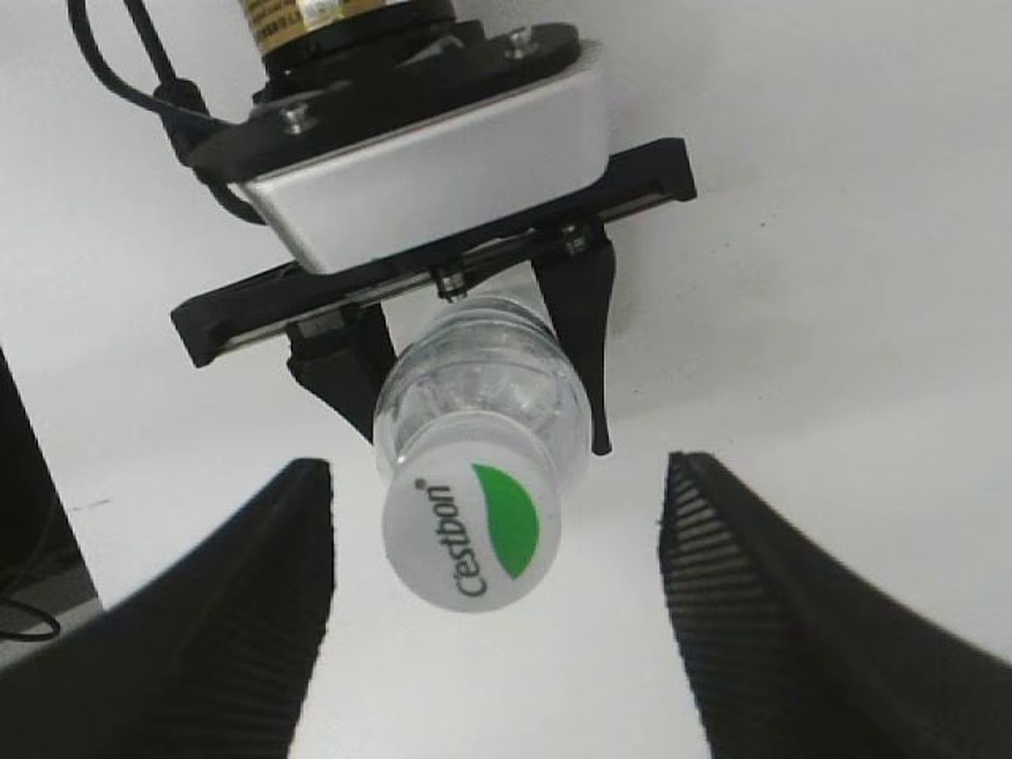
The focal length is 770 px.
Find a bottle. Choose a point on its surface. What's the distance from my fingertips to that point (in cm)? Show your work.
Where the fingertips would meet: pixel (502, 514), depth ≈ 12.1 cm
Bottle: pixel (454, 498), depth ≈ 13.7 cm
Forward = object depth − fingertip depth = 13.7 − 12.1 = 1.6 cm
Right of the fingertips ≈ -0.9 cm
Down from the fingertips ≈ 0.1 cm
Total distance = √(forward² + right² + down²) = √(1.6² + (-0.9)² + 0.1²) = 1.8 cm
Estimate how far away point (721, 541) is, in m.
0.094
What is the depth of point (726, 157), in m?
0.297
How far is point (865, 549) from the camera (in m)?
0.316
